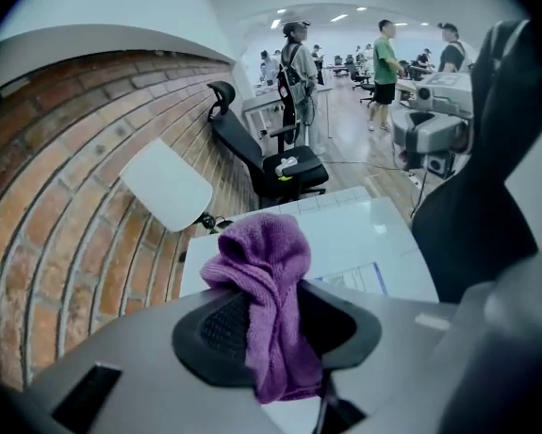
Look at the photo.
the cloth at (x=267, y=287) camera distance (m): 0.091
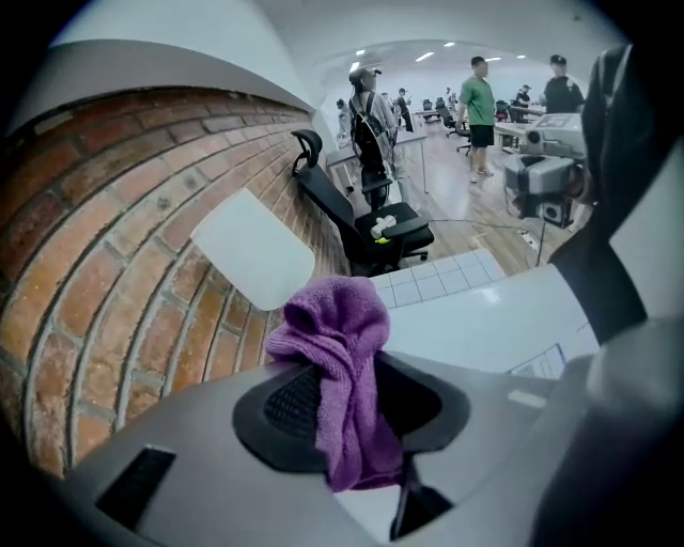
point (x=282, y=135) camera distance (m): 0.737
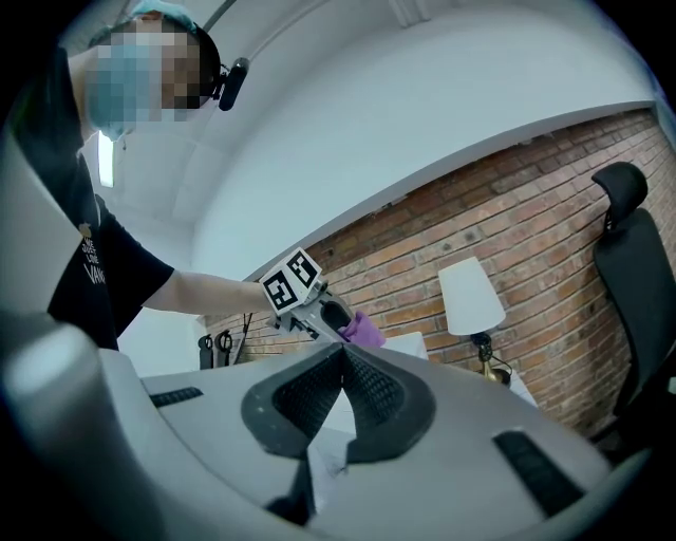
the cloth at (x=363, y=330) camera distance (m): 0.250
